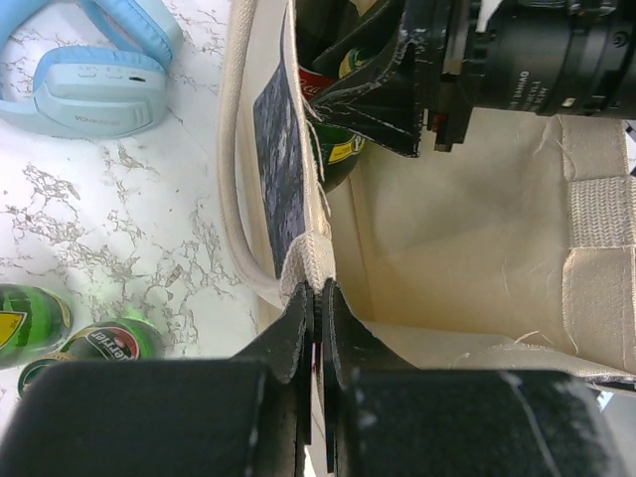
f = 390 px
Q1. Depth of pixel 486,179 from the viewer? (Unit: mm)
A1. ~252 mm

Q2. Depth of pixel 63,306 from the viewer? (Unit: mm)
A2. ~354 mm

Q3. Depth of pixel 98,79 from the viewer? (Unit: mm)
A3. ~341 mm

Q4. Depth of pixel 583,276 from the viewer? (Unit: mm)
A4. ~181 mm

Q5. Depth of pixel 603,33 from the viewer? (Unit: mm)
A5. ~154 mm

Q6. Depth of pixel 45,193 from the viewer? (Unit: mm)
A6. ~395 mm

